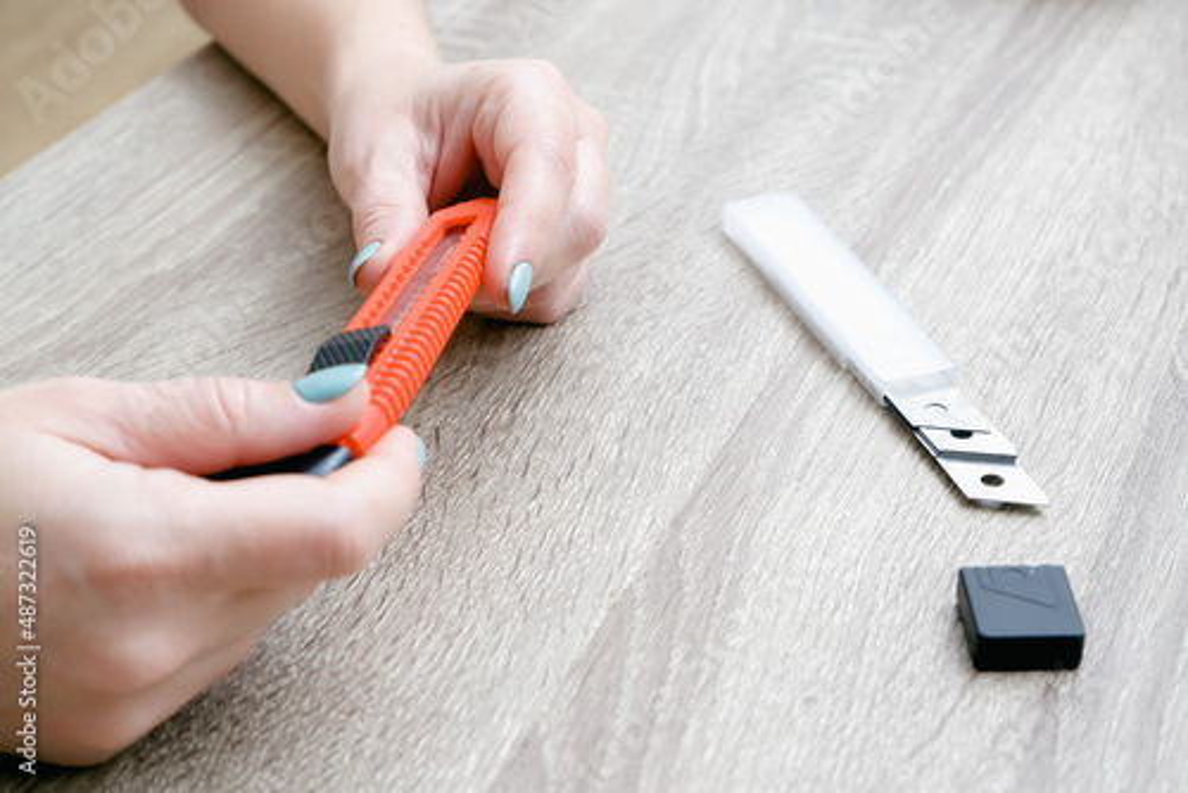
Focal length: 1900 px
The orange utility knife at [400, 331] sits 47.1 cm from the camera.
